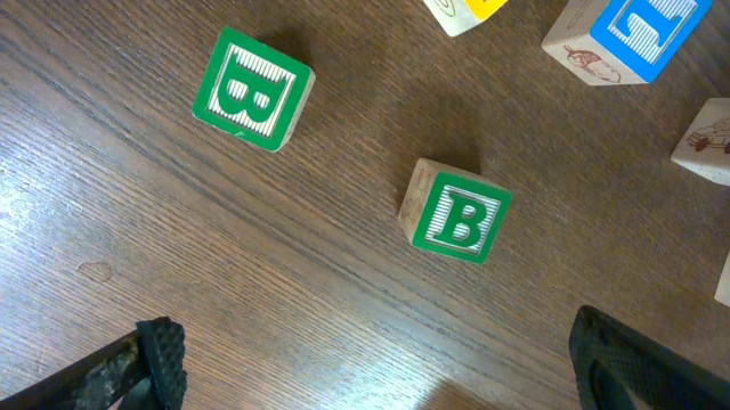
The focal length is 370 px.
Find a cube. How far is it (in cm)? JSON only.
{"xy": [614, 39], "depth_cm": 12.1}
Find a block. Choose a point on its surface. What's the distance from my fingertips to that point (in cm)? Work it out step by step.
Where the fingertips would meet: at (362, 337), depth ≈ 9.5 cm
Block: at (257, 84), depth ≈ 11.7 cm
Ahead = object depth - fingertip depth = 11.7 - 9.5 = 2.2 cm
Right of the fingertips ≈ -3.4 cm
Down from the fingertips ≈ -7.2 cm
Total distance = sqrt(ahead^2 + right^2 + down^2) = sqrt(2.2^2 + (-3.4)^2 + (-7.2)^2) = 8.3 cm
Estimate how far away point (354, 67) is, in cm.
14.7
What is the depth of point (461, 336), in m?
0.185
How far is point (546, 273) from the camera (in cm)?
17.9
